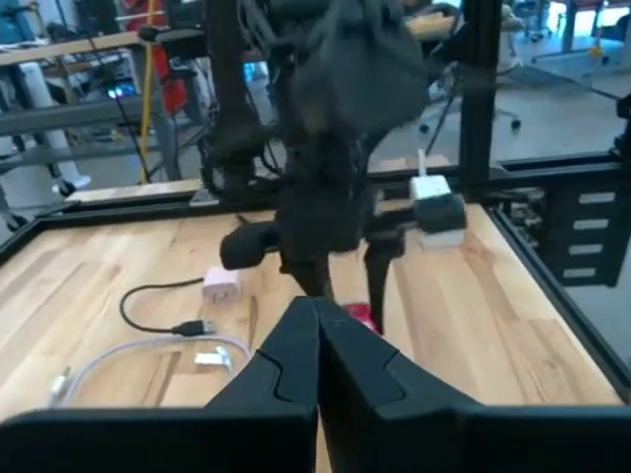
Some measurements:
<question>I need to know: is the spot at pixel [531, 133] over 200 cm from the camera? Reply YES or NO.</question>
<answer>YES</answer>
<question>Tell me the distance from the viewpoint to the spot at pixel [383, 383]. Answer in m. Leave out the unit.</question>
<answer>0.064</answer>
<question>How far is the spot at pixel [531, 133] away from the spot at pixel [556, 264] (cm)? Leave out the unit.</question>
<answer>259.6</answer>
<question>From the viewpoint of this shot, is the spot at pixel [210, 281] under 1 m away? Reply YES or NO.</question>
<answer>YES</answer>
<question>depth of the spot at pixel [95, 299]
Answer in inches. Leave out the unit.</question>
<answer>20.3</answer>
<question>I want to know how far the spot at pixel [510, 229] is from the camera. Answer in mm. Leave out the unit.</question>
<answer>563</answer>
